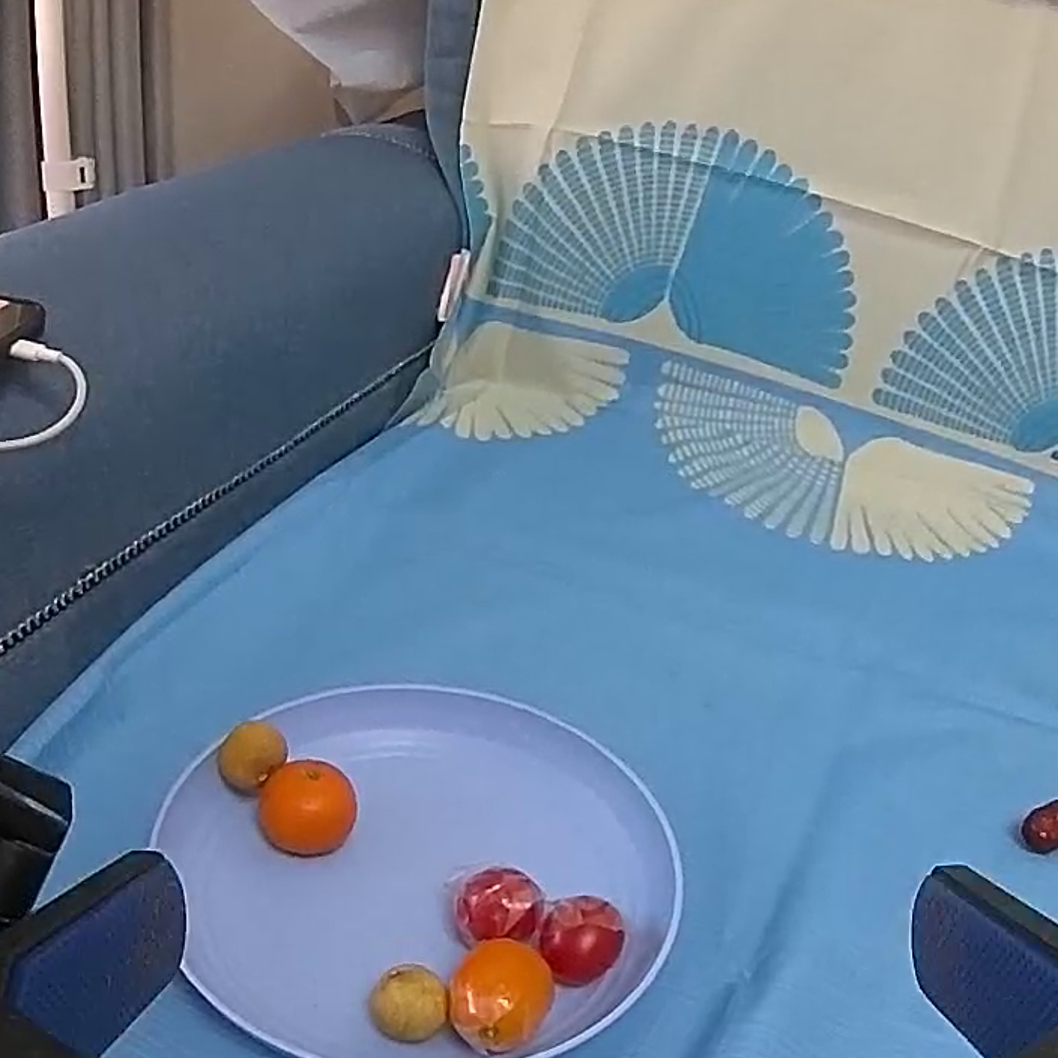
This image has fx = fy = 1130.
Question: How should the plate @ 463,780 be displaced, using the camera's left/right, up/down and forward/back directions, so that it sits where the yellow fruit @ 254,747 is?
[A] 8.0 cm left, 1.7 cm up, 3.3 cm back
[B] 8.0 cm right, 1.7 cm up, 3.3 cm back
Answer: [A] 8.0 cm left, 1.7 cm up, 3.3 cm back

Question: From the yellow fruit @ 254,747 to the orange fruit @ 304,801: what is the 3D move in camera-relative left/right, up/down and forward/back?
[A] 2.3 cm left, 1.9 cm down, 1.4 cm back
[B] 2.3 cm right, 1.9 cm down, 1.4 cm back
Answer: [B] 2.3 cm right, 1.9 cm down, 1.4 cm back

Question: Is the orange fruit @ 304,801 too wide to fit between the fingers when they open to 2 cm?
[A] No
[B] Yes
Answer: [B] Yes

